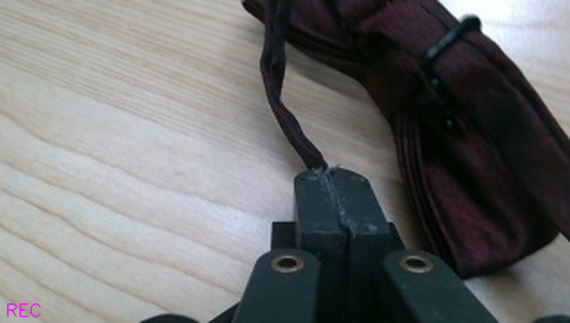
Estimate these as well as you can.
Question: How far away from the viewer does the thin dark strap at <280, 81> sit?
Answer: 5.2 in

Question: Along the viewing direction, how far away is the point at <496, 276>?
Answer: 3.6 in

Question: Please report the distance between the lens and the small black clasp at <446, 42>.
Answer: 3.6 in

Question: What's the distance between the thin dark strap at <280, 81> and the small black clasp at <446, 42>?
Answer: 2.2 in

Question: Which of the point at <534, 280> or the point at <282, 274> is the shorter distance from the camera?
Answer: the point at <282, 274>

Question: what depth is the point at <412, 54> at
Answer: 3.7 in

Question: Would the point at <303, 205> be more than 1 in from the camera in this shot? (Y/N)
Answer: Y

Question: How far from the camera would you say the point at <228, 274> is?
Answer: 4.2 in

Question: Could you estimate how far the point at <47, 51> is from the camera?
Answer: 5.6 in

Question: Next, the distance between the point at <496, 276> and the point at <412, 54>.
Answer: 2.3 in

